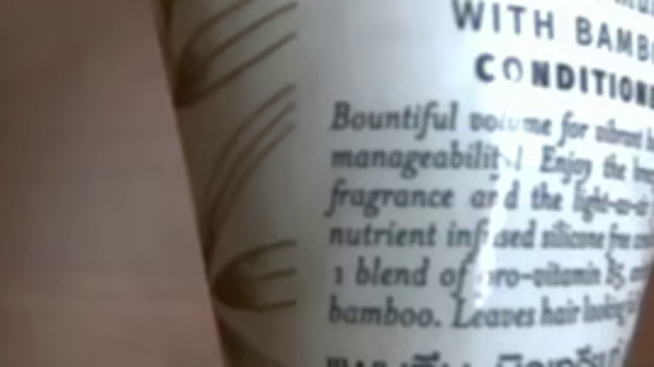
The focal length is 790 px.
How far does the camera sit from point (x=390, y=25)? 5.5 cm or so.
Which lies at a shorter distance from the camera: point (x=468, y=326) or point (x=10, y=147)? That would be point (x=468, y=326).
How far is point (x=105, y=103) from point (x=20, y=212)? About 6.9 cm apart.
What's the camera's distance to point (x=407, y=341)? 5.4 cm from the camera.
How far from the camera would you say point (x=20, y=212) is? About 40.3 cm from the camera.
